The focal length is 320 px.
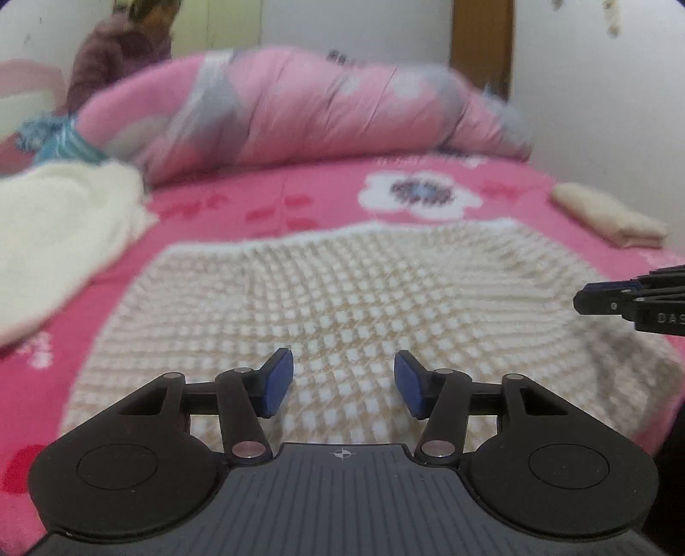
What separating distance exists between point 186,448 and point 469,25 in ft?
9.264

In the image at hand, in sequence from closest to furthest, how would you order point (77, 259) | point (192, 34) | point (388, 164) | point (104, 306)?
point (104, 306) → point (77, 259) → point (388, 164) → point (192, 34)

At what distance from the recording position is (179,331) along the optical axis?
7.30 inches

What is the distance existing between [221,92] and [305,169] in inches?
9.47

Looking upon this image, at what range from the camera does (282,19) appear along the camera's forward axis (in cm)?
176.7

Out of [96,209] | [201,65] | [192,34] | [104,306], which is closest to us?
[104,306]

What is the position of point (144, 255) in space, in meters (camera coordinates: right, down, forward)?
(-0.249, -0.032, 0.343)

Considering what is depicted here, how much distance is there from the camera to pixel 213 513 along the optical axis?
4.2cm

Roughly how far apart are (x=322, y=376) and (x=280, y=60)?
69.9cm

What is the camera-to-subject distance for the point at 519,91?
156.7 cm

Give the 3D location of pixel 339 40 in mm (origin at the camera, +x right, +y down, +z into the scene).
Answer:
(-37, -1852, 1966)

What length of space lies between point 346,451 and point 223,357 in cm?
12.9

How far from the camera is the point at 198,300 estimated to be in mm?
218

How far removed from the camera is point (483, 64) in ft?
5.840

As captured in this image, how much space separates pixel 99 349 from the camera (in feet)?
0.528

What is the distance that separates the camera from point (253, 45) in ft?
5.235

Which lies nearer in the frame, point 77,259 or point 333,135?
point 77,259

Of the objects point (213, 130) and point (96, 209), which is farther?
point (213, 130)

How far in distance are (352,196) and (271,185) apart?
155mm

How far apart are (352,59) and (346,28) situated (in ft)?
0.931

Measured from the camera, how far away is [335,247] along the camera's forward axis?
0.854 feet

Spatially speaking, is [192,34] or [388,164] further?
[192,34]

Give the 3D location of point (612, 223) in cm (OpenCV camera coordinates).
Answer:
(50.1, -10.9, 43.8)
